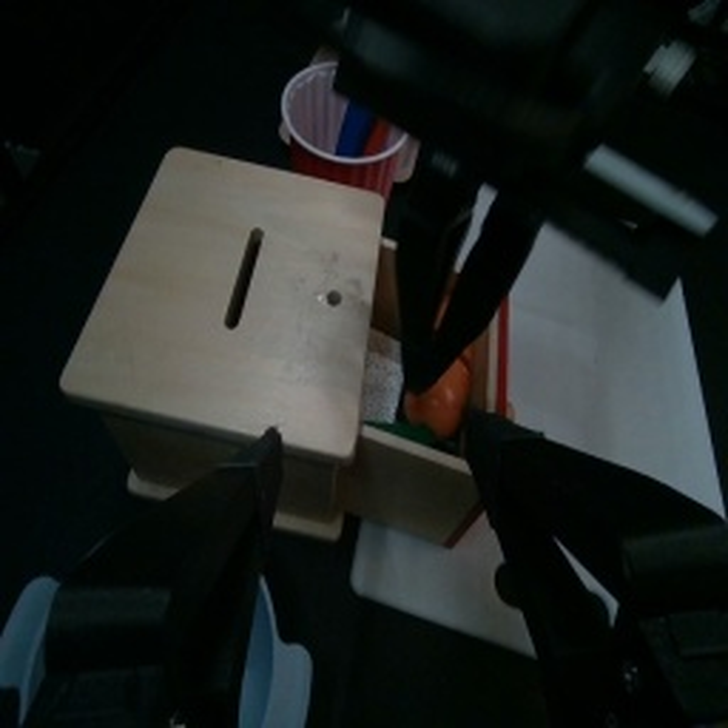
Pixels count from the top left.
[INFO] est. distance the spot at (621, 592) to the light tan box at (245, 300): 22 centimeters.
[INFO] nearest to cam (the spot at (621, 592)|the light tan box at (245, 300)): The spot at (621, 592).
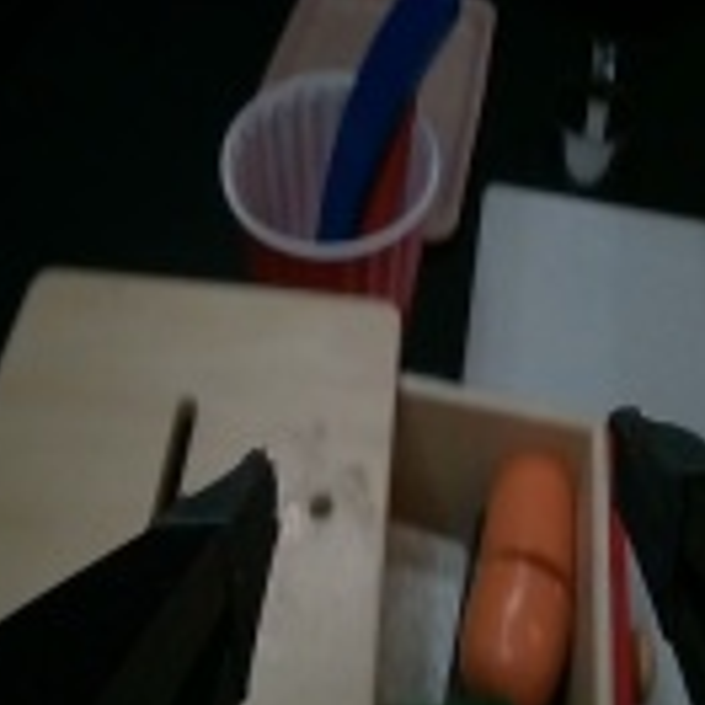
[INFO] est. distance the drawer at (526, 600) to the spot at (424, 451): 7 centimeters.
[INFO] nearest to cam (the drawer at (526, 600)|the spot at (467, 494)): The drawer at (526, 600).
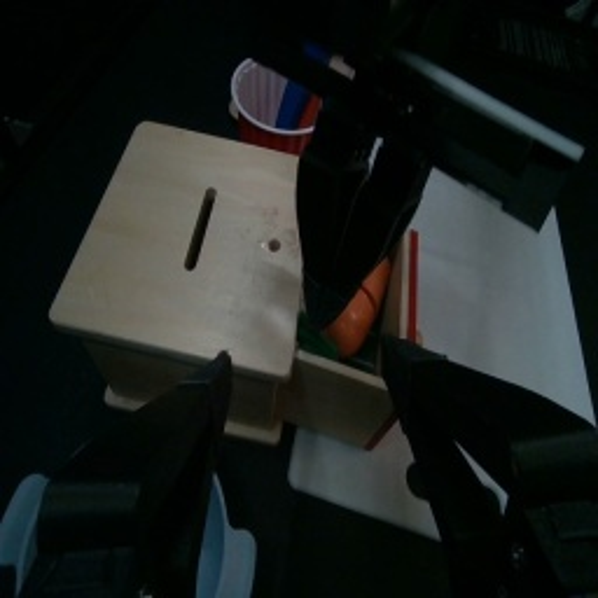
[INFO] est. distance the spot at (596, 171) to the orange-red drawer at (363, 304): 46 centimeters.
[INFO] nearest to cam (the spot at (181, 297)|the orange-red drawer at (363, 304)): The spot at (181, 297).
